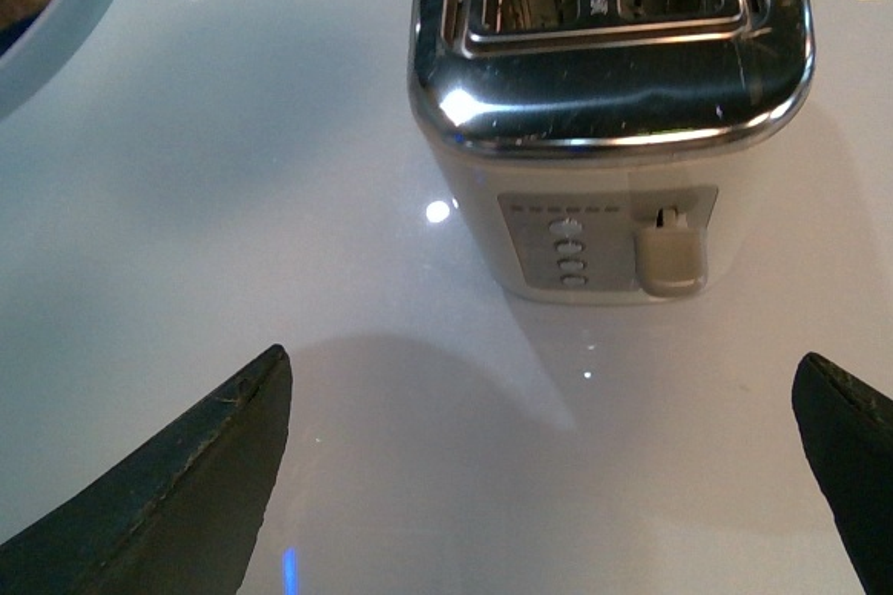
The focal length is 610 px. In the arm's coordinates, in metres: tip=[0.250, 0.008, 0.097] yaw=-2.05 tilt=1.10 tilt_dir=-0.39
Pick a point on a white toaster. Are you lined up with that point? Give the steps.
White toaster: pixel (606, 120)
Where the gripper would land if lowered vertically: (582, 543)
Gap right in the image ≈ 0.021 m
Gap up in the image ≈ 0.108 m
Image right, in the arm's axes = (cos(yaw), sin(yaw)) = (cos(-2.05), sin(-2.05)) = (-0.461, -0.887)
Image up, in the arm's axes = (-sin(yaw), cos(yaw)) = (0.887, -0.461)
Move = gap right · image right + gap up · image up = 0.021 · (-0.461, -0.887) + 0.108 · (0.887, -0.461) = (0.086, -0.068) m
Goal = tip + move = (0.250, 0.008) + (0.086, -0.068) = (0.336, -0.060) m
Distance to move = √(0.086² + (-0.068)²) = 0.110 m
Lined up (within 0.02 m)? 0.110 ≥ 0.02, so no
